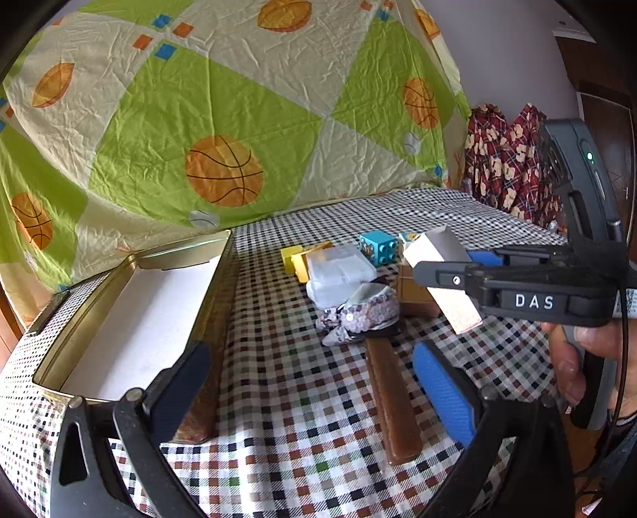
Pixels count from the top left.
camera depth of point x=399, y=394 ... 4.7 in
depth to point x=322, y=169 ... 20.1 in
larger camera distance point x=125, y=179 or point x=230, y=256 ... point x=125, y=179
point x=249, y=165 camera depth ... 17.7 in
point x=217, y=103 depth (from camera) ... 14.4 in
range to point x=278, y=234 ... 17.5 in
line length point x=249, y=165 to point x=278, y=234 ... 6.3 in
